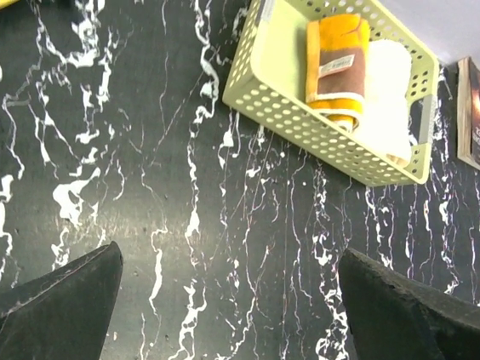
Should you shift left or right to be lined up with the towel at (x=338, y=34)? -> right
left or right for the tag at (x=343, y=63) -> right
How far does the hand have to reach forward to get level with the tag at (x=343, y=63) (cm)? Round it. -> 35 cm
